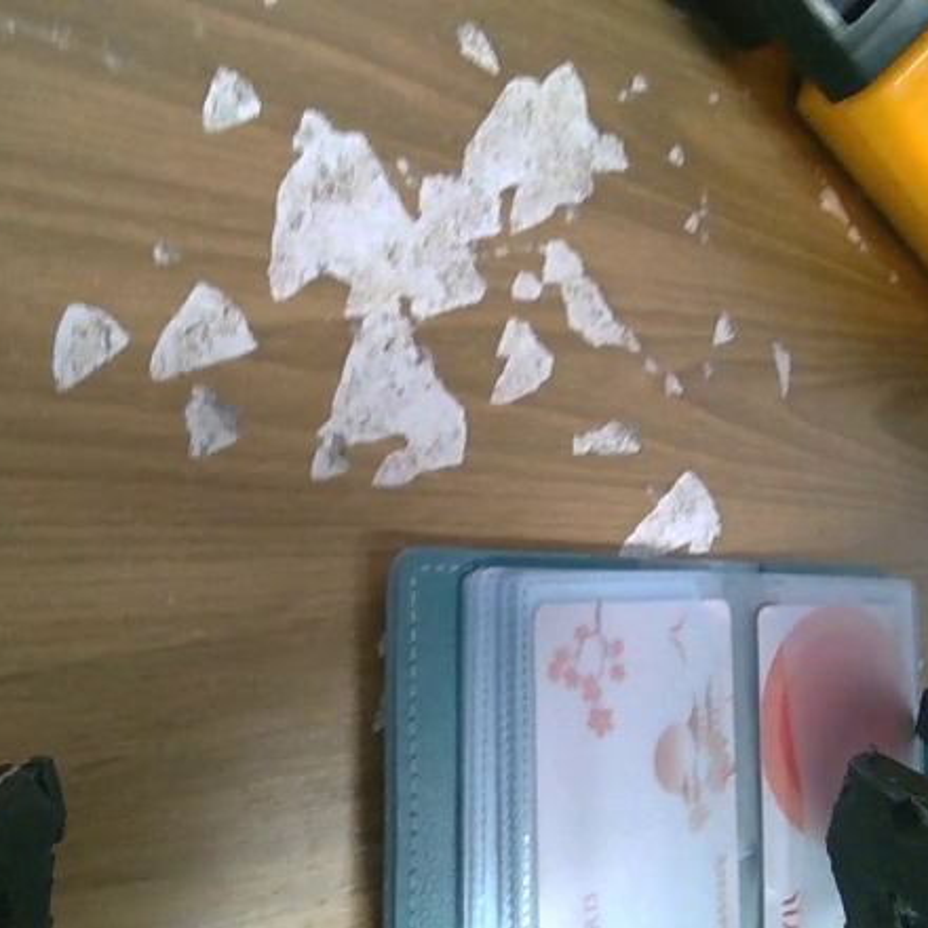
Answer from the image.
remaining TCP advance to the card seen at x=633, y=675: 2 inches.
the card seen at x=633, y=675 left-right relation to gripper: Right.
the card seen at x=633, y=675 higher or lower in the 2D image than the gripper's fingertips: Higher.
